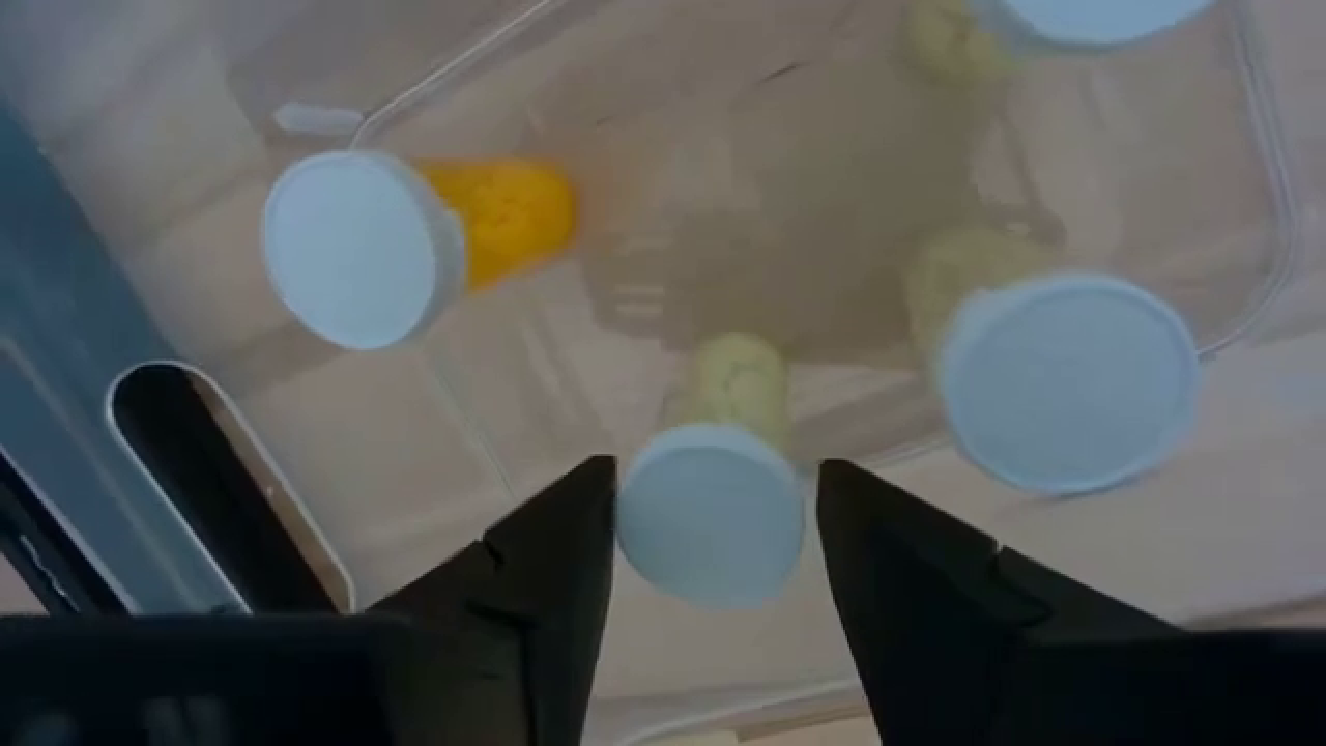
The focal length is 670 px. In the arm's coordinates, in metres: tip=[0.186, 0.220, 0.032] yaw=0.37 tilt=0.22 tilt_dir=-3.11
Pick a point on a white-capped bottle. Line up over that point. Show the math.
White-capped bottle: at (711, 508)
Spot straight below the gripper: (730, 495)
Gap right in the picture ≈ -0.001 m
Gap up in the picture ≈ 0.005 m
Picture right, in the arm's axes = (cos(yaw), sin(yaw)) = (cos(0.37), sin(0.37)) = (0.932, 0.362)
Picture up, in the arm's axes = (-sin(yaw), cos(yaw)) = (-0.362, 0.932)
Move = gap right × picture right + gap up × picture up = -0.001 × (0.932, 0.362) + 0.005 × (-0.362, 0.932) = (-0.003, 0.004) m
Target = tip + move = (0.186, 0.220) + (-0.003, 0.004) = (0.183, 0.224) m
Length of the move = √((-0.003)² + 0.004²) = 0.005 m
Lined up before moving (within 0.02 m)? 0.005 < 0.02, so yes
